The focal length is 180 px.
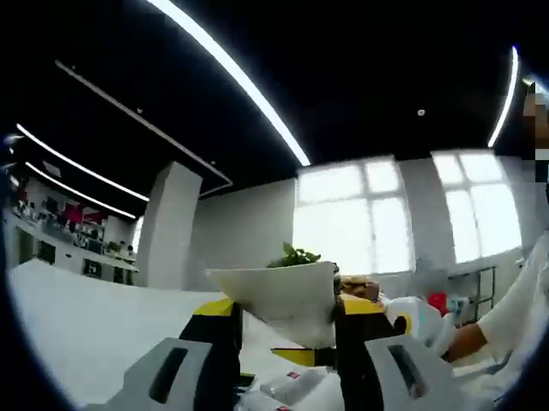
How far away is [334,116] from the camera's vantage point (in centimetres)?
210.0

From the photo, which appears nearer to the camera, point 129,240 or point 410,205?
point 410,205

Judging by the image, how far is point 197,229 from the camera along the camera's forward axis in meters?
3.81

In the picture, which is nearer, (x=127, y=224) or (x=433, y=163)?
(x=433, y=163)

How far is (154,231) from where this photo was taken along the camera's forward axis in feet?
7.08

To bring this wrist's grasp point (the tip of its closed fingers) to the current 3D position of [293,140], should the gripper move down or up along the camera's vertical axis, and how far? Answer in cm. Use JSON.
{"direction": "up", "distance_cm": 100.5}

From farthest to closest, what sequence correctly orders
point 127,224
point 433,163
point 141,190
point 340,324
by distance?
point 127,224 > point 141,190 > point 433,163 > point 340,324

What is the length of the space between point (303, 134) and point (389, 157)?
142.9 centimetres

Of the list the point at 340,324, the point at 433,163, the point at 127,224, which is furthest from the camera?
the point at 127,224

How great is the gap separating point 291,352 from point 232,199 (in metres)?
3.62

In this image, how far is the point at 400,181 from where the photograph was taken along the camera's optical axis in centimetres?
223.3

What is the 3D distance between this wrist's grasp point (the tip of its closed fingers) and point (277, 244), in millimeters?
2677

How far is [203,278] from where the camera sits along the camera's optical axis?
10.700 feet

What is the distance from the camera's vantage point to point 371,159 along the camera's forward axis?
8.372ft

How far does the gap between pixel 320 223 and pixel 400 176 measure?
1.42m

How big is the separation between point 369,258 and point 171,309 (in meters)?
2.24

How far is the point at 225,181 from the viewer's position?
11.357 ft

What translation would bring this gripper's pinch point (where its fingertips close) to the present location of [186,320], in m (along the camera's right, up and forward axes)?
(-0.292, -0.267, 0.301)

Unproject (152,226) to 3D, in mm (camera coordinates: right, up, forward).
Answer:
(-1991, -160, 2223)

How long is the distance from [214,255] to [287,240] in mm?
1575

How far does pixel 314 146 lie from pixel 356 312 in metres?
2.86

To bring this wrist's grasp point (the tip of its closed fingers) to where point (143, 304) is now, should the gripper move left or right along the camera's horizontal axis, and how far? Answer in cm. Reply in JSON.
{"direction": "left", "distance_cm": 48.8}

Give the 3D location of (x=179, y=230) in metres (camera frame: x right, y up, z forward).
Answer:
(-1.662, -0.237, 2.558)

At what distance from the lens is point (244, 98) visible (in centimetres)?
182.5

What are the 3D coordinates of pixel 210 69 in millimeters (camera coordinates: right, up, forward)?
(-808, 1617, 1392)

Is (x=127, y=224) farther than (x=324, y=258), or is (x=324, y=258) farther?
(x=127, y=224)

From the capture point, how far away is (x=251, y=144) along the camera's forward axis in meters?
2.58
